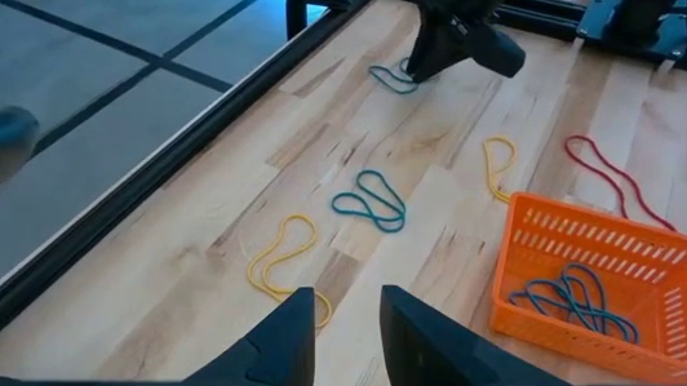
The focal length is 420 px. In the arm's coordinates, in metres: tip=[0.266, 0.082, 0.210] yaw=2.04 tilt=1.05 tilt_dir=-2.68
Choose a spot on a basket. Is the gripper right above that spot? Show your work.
Basket: at (659, 267)
Going straight down, the gripper lands: below the picture
Offset right in the picture ≈ 0.272 m
Offset up in the picture ≈ 0.138 m
Picture right, in the arm's axes = (cos(yaw), sin(yaw)) = (cos(2.04), sin(2.04)) = (-0.452, 0.892)
Picture up, in the arm's axes = (-sin(yaw), cos(yaw)) = (-0.892, -0.452)
Move = offset right × picture right + offset up × picture up = 0.272 × (-0.452, 0.892) + 0.138 × (-0.892, -0.452) = (-0.246, 0.180) m
Target = tip + move = (0.266, 0.082) + (-0.246, 0.180) = (0.020, 0.262) m
Distance to move = √((-0.246)² + 0.180²) = 0.305 m
Lined up (within 0.02 m)? 0.305 ≥ 0.02, so no
